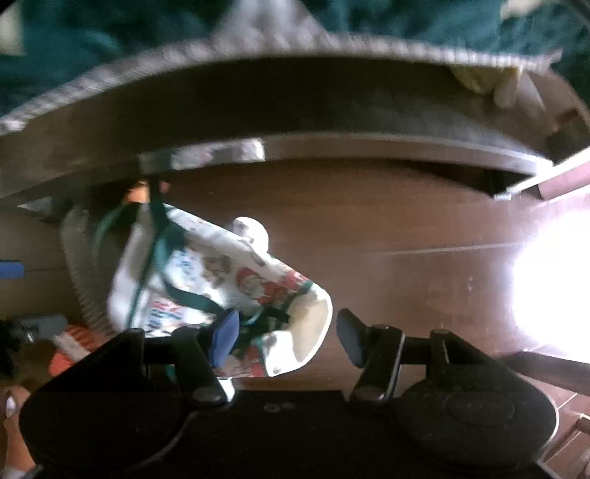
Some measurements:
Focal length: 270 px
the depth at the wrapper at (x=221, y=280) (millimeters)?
216 mm
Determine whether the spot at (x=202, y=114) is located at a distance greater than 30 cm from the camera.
no
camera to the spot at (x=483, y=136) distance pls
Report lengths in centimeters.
16.1 cm
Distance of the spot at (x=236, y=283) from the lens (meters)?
0.216 m
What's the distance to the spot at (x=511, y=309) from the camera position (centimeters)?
24.2 cm
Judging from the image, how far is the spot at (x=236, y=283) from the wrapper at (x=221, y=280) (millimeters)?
12 mm
